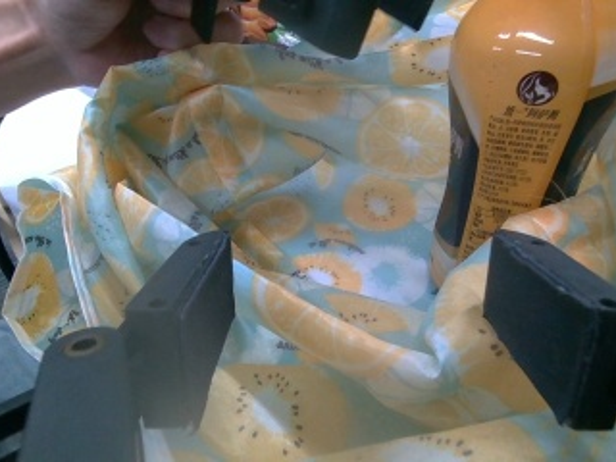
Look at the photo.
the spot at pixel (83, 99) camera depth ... 480 millimetres
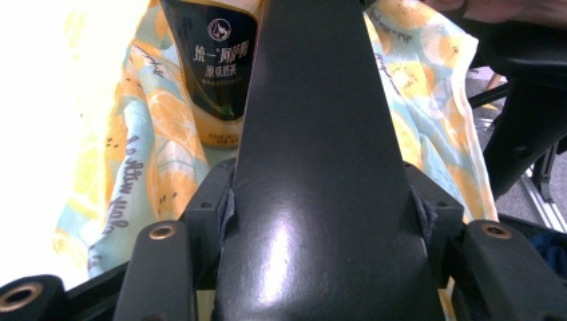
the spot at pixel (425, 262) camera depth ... 67 millimetres
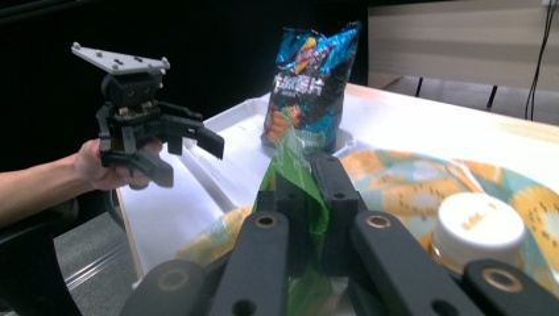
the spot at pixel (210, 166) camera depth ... 521 millimetres
